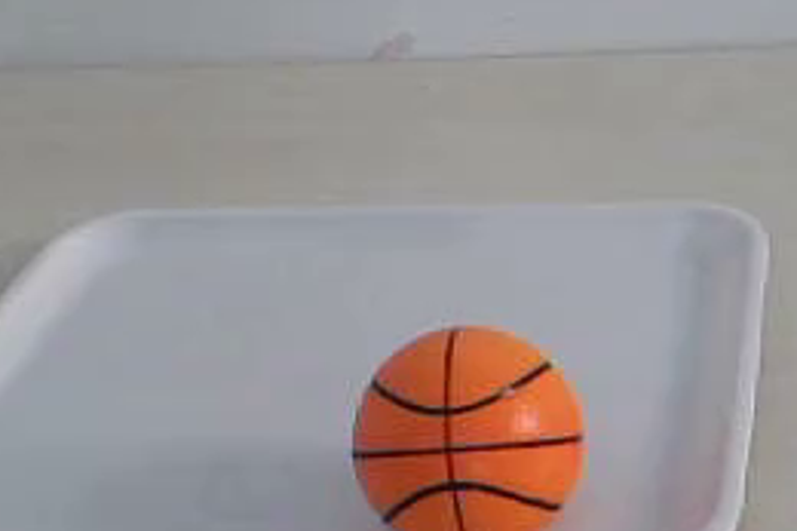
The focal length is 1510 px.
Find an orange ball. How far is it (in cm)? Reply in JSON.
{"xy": [464, 446], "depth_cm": 37.1}
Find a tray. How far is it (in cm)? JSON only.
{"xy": [121, 382], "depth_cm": 49.2}
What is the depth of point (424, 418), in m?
0.37
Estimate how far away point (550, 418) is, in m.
0.38
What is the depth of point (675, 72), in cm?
64.2
